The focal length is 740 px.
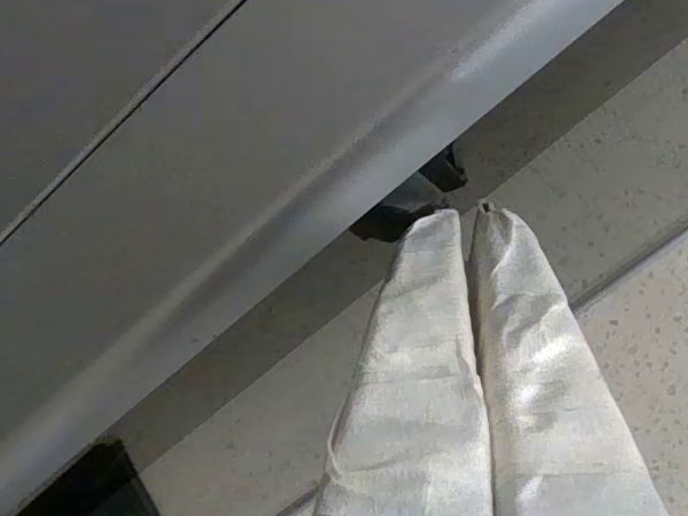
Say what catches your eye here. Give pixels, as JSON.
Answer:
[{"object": "silver top strip", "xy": [295, 189]}]

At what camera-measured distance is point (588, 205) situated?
1.129 feet

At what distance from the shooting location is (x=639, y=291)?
33.9 cm

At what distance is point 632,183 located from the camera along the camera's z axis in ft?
1.106

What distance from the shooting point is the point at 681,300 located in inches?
13.02

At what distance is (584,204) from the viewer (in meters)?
0.345

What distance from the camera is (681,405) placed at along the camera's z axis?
0.326 m
